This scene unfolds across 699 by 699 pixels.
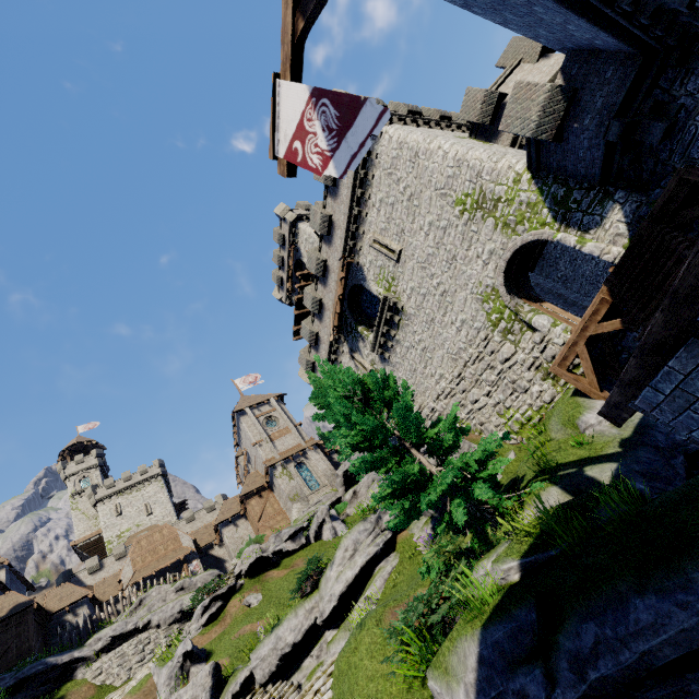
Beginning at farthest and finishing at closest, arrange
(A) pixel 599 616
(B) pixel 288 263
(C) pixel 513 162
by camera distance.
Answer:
(B) pixel 288 263, (C) pixel 513 162, (A) pixel 599 616

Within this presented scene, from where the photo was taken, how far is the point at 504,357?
603 inches

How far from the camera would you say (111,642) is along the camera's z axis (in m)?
23.2

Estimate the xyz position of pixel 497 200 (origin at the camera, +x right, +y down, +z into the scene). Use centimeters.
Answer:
(596, -601, 1408)

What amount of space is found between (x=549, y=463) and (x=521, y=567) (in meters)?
4.12

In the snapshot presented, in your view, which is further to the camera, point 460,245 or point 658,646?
point 460,245

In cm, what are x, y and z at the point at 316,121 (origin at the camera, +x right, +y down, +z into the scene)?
(-49, -335, 515)

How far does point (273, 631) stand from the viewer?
13.7 metres

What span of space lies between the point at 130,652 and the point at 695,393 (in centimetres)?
3247

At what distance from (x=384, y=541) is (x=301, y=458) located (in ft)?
89.9

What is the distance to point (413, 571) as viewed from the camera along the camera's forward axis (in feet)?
36.9

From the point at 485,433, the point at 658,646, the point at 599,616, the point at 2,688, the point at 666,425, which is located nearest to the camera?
the point at 658,646

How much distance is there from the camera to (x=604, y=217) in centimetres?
1147

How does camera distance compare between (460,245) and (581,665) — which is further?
(460,245)

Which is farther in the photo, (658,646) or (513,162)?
(513,162)

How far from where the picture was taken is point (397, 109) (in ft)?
71.5

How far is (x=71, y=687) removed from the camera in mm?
20953

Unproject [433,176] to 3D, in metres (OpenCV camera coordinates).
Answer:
(3.85, -7.99, 16.12)

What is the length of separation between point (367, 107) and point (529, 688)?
24.1 feet

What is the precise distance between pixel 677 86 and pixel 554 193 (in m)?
3.86

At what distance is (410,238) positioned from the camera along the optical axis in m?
18.2

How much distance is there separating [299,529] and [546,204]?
2448 cm

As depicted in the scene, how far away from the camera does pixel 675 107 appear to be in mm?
8898
